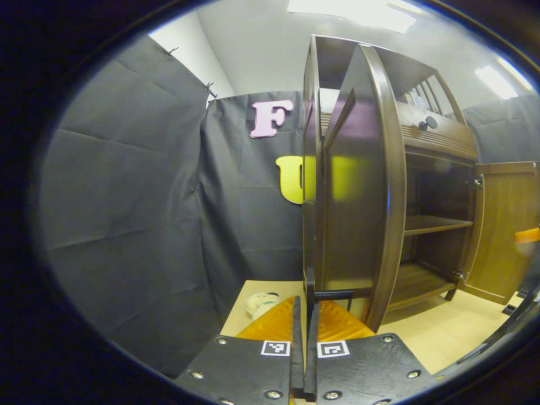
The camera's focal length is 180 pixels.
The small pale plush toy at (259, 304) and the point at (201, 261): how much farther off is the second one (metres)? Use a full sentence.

The depth of the point at (201, 261) exceeds that of the small pale plush toy at (259, 304) by 0.491 m.

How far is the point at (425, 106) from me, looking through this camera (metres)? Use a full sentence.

The distance between the lens and the point at (425, 106) is 0.519 m.

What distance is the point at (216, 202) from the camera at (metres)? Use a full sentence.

Measured from the camera, the point at (216, 202) is 1.138 m away.

